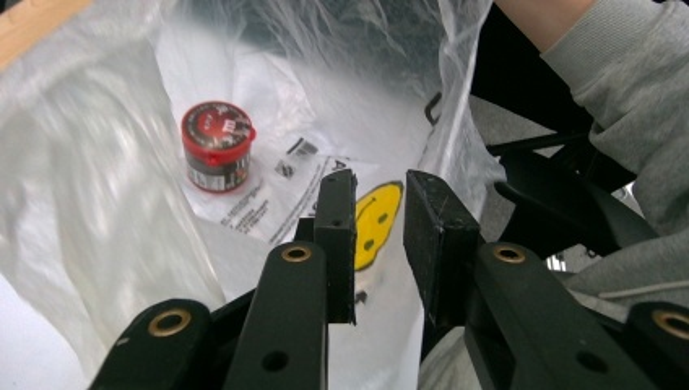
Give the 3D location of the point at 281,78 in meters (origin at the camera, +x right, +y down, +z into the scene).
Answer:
(-0.084, -0.156, 0.472)

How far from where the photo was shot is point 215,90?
0.445 metres

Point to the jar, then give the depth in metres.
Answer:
(215,147), 0.319 metres

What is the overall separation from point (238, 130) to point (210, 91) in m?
0.145

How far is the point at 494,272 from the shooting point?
0.066 meters

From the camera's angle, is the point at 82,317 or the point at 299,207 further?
the point at 299,207

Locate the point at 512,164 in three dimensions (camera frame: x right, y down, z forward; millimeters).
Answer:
(207, -38, 433)

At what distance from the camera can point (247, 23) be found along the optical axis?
489 mm

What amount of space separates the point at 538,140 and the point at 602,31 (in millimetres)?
1168

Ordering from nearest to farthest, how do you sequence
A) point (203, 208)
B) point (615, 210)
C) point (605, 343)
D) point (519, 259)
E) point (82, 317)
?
point (605, 343)
point (519, 259)
point (82, 317)
point (203, 208)
point (615, 210)

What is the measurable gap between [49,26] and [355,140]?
1.393 feet

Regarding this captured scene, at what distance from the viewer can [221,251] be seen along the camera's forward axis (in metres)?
0.346

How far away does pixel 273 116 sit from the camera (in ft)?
1.462

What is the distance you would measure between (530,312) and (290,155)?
0.387 metres

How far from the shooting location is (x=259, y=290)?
64 mm

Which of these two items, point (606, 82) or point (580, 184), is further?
point (580, 184)

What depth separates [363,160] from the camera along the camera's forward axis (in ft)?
1.480

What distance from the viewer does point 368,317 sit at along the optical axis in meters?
0.354
